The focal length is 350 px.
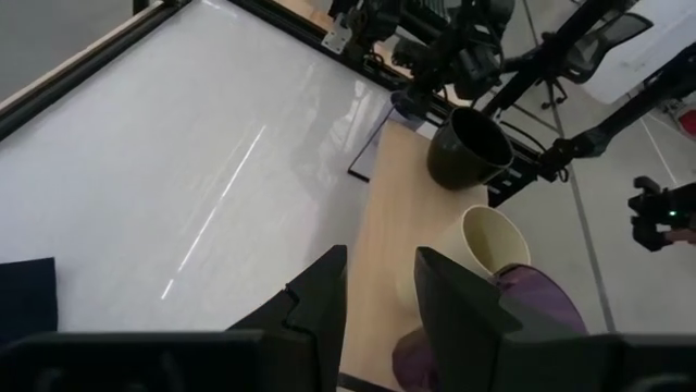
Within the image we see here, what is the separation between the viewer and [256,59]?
2.320 feet

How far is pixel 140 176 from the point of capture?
0.497 meters

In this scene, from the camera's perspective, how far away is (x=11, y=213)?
0.418 m

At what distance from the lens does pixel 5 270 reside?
0.370 metres

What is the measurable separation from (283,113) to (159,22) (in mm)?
299

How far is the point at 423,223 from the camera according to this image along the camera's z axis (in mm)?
437

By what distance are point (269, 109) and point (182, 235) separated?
0.289 m

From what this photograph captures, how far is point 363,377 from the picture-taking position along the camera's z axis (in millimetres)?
314

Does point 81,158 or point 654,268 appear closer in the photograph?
point 81,158

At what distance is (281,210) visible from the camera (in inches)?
21.59

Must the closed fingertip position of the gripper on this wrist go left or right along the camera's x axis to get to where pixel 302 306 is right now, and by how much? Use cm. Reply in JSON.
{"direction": "left", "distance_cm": 1.9}

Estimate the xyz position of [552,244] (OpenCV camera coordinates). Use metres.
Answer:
(1.035, 0.227, 1.793)

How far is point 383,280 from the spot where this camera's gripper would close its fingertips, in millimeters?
272

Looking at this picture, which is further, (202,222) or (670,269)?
(670,269)

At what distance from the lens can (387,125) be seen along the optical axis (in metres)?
0.516

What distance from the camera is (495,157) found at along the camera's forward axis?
50.5cm

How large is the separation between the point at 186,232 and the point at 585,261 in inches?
77.96

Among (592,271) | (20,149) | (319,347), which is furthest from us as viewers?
(592,271)

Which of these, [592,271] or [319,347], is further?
[592,271]

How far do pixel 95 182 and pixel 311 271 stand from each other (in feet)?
1.684

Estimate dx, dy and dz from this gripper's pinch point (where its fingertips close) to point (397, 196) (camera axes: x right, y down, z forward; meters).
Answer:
(0.048, -0.024, 0.336)

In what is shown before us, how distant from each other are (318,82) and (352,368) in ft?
1.919

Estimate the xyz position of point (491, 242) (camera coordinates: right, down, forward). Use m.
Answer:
(0.132, 0.040, 0.331)

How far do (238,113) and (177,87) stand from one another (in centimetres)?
10.9

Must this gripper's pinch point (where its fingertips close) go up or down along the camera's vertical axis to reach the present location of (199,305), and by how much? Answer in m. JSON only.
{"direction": "down", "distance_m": 0.112}

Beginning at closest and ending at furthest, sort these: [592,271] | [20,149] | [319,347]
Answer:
[319,347], [20,149], [592,271]

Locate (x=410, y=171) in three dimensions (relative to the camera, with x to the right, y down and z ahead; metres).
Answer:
(0.081, -0.039, 0.479)
